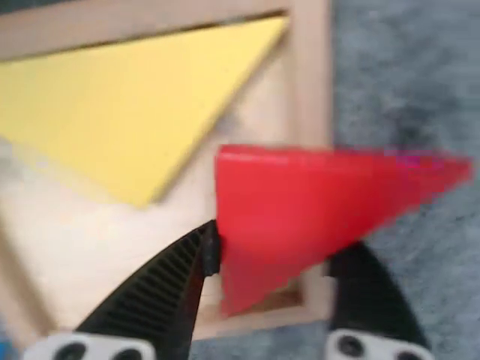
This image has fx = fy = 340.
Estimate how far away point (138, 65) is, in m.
0.087
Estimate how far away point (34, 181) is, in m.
0.107
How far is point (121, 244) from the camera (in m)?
0.119
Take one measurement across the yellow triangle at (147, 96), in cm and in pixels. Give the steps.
True span ≈ 4.7 cm
Edge pixels: (137, 38), (165, 192)
Apparent span = sqrt((165 - 137)^2 + (192 - 38)^2) = 157 px
